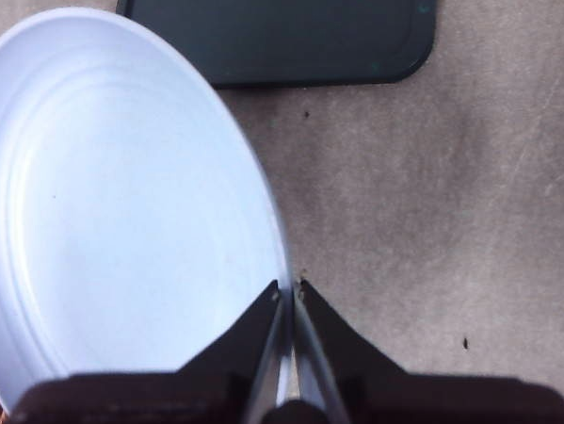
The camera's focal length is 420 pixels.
is the spot at pixel x=148, y=186 further away than 10 centimetres from cam
Reply YES or NO.
YES
How distant is the plate located at x=122, y=211 from the spot at pixel x=148, y=186? Roughly is fine. Write numbers in words.
Two centimetres
How far into the scene is the spot at pixel x=551, y=258, counting from the camera? Roughly is fine. Write numbers in words.
Twenty-one centimetres
The plate located at x=122, y=211 is how far from the camera? Roughly is fine. Write numbers in words.
Nineteen centimetres
Could you estimate how far the spot at pixel x=212, y=288 is from the camera? Roughly is fine. Write numbers in words.
Seventeen centimetres
